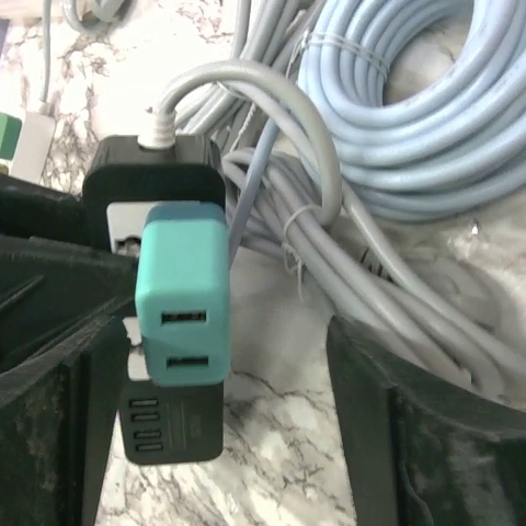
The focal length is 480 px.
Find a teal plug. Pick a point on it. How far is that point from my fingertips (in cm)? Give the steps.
Where the fingertips would meet: at (225, 326), depth ≈ 14.9 cm
Teal plug: at (182, 278), depth ≈ 13.1 cm
Ahead = object depth - fingertip depth = 13.1 - 14.9 = -1.8 cm
Right of the fingertips ≈ -1.1 cm
Down from the fingertips ≈ -1.5 cm
Total distance = √(ahead² + right² + down²) = √((-1.8)² + (-1.1)² + (-1.5)²) = 2.6 cm
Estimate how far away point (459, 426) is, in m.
0.062
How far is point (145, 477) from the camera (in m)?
0.314
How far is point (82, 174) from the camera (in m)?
0.424
